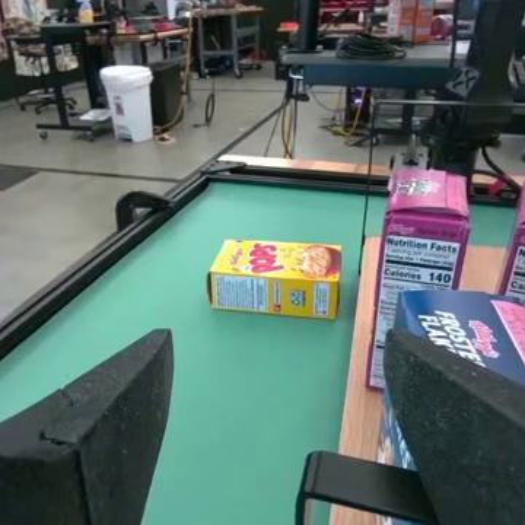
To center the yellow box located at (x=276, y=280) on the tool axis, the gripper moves 2.4 centimeters to the right and 10.4 centimeters down.
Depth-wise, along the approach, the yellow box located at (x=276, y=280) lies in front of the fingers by 30.5 centimeters.
